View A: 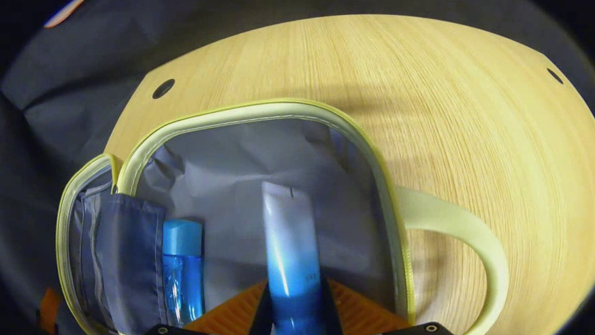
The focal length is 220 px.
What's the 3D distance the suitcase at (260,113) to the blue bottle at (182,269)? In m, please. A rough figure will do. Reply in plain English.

My estimate is 0.15 meters.

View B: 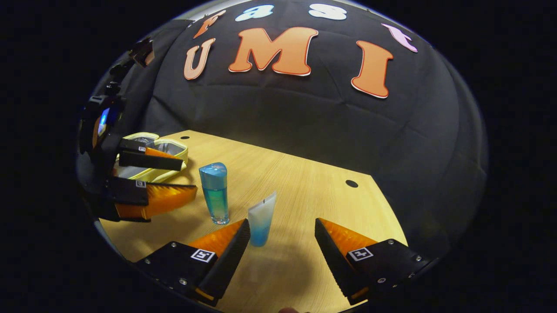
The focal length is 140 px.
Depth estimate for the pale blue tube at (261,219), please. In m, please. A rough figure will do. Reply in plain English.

I'd say 0.16 meters.

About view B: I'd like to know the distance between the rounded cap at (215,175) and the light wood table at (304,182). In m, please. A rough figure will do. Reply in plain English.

Approximately 0.28 meters.

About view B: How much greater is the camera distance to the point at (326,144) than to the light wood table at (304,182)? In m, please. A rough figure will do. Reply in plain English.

That's about 0.13 meters.

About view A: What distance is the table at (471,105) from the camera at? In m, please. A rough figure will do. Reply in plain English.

Approximately 0.16 meters.

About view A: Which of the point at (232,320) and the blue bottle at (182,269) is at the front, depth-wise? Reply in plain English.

The nearer one is the point at (232,320).

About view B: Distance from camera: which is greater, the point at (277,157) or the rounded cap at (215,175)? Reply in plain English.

The point at (277,157) is the more distant one.

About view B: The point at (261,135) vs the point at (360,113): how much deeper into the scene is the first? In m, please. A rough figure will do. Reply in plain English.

It's 0.16 meters farther away.

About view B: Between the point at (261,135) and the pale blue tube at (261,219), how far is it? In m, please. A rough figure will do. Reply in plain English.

~0.47 meters

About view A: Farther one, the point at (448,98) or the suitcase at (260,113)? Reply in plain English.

The point at (448,98), it's more distant.

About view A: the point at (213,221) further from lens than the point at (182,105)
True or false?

False

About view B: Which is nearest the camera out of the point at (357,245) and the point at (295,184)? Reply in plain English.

The point at (357,245) is nearer.

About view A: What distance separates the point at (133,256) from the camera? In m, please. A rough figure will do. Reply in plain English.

It's roughly 0.12 meters from the lens.

